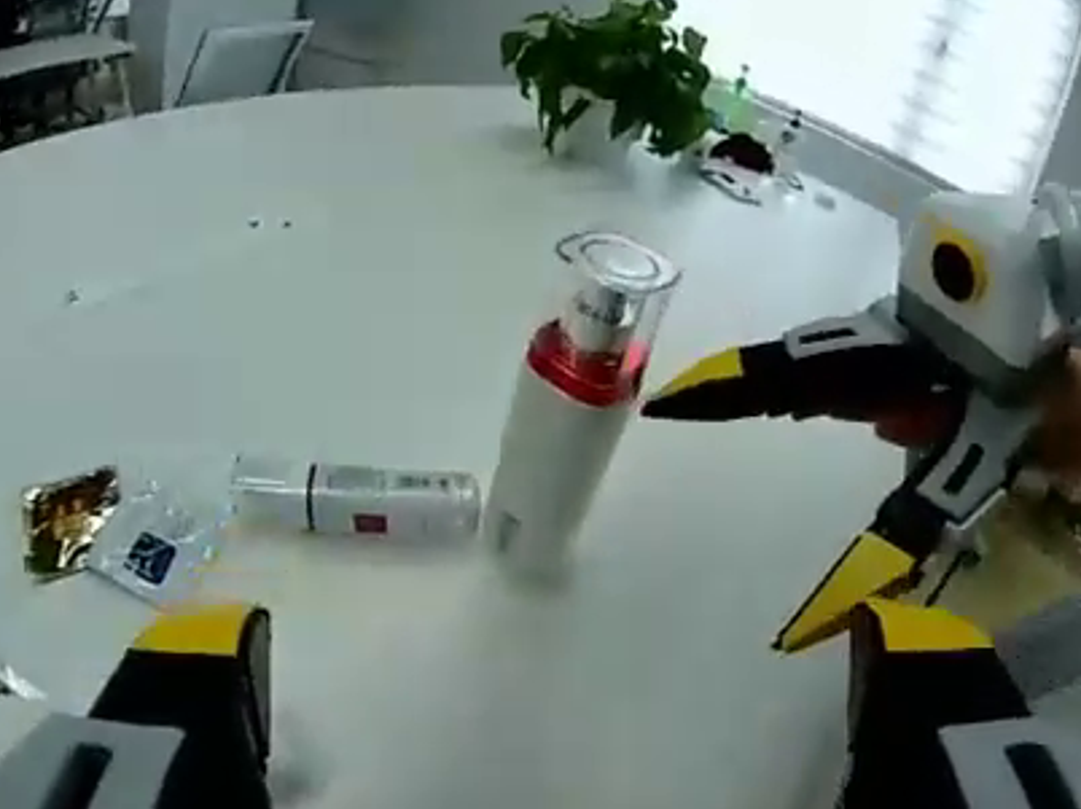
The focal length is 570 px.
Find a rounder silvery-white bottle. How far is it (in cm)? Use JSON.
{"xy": [576, 391], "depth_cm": 20.1}
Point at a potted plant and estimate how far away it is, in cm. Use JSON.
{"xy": [617, 76], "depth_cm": 80.1}
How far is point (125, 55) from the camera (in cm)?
153.8
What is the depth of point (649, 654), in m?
0.245
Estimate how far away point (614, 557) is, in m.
0.292
